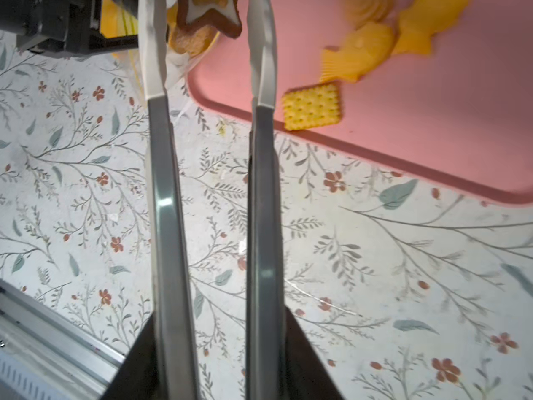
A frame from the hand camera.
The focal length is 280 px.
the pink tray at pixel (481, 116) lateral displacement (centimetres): 19.2 to the right
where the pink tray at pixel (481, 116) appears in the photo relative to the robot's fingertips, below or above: above
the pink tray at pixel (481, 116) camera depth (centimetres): 21.4
